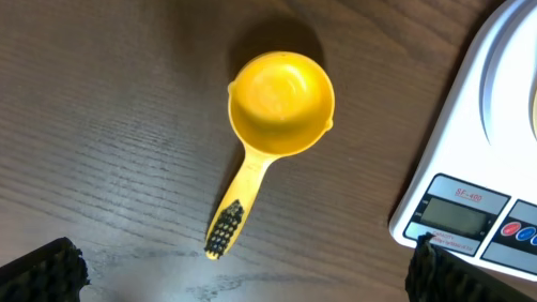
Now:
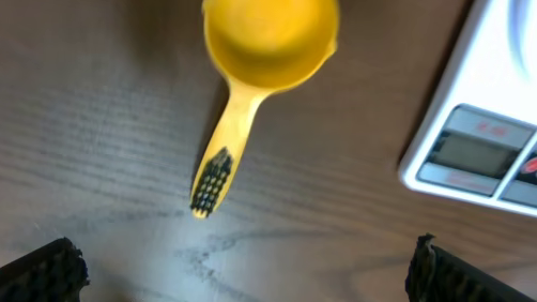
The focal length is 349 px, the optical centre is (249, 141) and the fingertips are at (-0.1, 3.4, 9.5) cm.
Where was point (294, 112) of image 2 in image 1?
[298, 173]
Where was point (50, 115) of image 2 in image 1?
[97, 163]
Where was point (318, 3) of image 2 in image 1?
[317, 90]
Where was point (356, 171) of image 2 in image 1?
[351, 226]
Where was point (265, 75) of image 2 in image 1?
[274, 143]
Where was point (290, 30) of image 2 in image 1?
[295, 108]
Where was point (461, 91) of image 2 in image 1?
[440, 162]
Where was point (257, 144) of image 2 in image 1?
[265, 198]
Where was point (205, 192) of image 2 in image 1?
[218, 236]
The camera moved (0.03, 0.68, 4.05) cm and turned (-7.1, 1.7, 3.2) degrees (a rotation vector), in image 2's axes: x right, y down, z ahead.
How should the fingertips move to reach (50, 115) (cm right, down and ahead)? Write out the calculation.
In image 1: (97, 163)
Lens distortion: small
With the camera's turn undone = (97, 163) rotated by (7.1, -1.7, -3.2) degrees = (85, 129)
Disparity in x = 85 - 50 = 35 px
Pixels from centre = 85 - 249 = -164 px
Depth = (focal length * move right - pixels from centre * move ahead) / disparity = (349 * 0.03 - (-164) * 4.05) / 35 = (10.47 - (-664.2)) / 35 = 674.67 / 35 = 19.3 cm
Right of the camera = (x - centre x) * depth / focal length = (50 - 249) * 19.3 / 349 = -11.0 cm
Down from the camera = (y - centre y) * depth / focal length = (115 - 141) * 19.3 / 349 = -1.4 cm
From the fingertips = (right, down, depth) - fingertips = (-11.0, -1.4, 19.3) - (-0.1, 3.4, 9.5) = (-10.9, -4.8, 9.8) cm
Between the fingers? no
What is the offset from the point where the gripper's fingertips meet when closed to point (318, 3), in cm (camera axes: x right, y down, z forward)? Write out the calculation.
In image 1: (317, 90)
Lens distortion: small
With the camera's turn undone = (317, 90) rotated by (7.1, -1.7, -3.2) degrees = (304, 42)
Disparity in y = 42 - 3 = 39 px
Pixels from centre = 42 - 141 = -99 px
Depth = (focal length * move down - pixels from centre * move ahead) / disparity = (349 * 0.68 - (-99) * 4.05) / 39 = (237.32 - (-400.95)) / 39 = 638.27 / 39 = 16.4 cm
Right of the camera = (x - centre x) * depth / focal length = (318 - 249) * 16.4 / 349 = 3.2 cm
Down from the camera = (y - centre y) * depth / focal length = (3 - 141) * 16.4 / 349 = -6.5 cm
From the fingertips = (right, down, depth) - fingertips = (3.2, -6.5, 16.4) - (-0.1, 3.4, 9.5) = (3.3, -9.9, 6.9) cm
Between the fingers? no
